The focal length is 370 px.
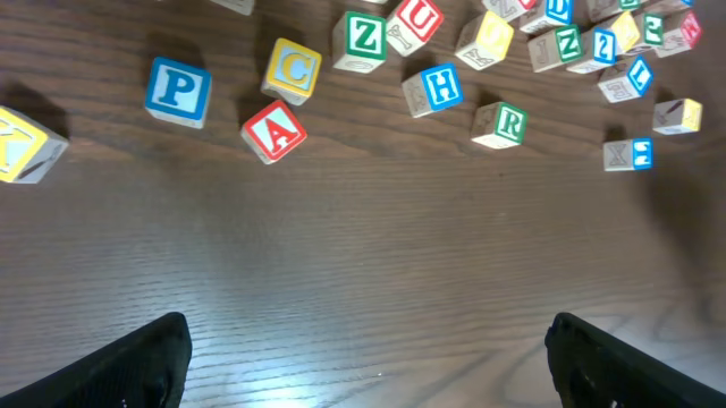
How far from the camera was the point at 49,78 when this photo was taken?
8.22 inches

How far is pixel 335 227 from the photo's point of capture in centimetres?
27.8

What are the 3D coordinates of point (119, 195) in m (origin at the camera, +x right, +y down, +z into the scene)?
(-0.151, -0.006, 0.224)

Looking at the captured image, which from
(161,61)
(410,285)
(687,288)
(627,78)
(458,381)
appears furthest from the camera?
(687,288)

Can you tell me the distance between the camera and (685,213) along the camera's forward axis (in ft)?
1.467

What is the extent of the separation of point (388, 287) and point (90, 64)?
249 millimetres

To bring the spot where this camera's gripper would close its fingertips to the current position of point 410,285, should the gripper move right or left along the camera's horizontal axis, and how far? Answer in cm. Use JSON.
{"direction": "right", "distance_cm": 3.7}

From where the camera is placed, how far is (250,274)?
256 mm

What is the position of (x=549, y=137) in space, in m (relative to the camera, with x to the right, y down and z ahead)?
(0.179, -0.066, 0.357)

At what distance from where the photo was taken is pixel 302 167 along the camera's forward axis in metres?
0.267

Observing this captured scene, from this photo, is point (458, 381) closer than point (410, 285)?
No

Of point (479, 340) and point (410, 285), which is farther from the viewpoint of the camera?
point (479, 340)

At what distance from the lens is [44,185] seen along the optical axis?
210mm

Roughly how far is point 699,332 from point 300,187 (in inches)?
21.55

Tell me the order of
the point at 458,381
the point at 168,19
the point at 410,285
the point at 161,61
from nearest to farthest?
the point at 161,61 → the point at 168,19 → the point at 410,285 → the point at 458,381

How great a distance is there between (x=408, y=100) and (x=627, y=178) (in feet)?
0.933

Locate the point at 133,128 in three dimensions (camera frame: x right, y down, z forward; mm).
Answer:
(-144, -47, 226)

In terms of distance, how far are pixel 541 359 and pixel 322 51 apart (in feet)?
1.154

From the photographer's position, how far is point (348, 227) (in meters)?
0.282

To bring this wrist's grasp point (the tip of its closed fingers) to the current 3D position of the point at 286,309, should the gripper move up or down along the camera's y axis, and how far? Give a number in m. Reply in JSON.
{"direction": "down", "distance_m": 0.042}

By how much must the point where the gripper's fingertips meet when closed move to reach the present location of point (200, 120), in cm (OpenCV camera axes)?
(-9.5, -8.3, 11.8)

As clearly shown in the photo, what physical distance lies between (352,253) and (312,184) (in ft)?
0.201

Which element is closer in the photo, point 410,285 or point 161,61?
point 161,61

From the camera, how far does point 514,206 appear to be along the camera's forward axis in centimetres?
34.4

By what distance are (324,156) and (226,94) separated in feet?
0.258

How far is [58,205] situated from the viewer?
21.3 centimetres

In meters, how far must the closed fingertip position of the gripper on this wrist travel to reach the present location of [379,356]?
0.221
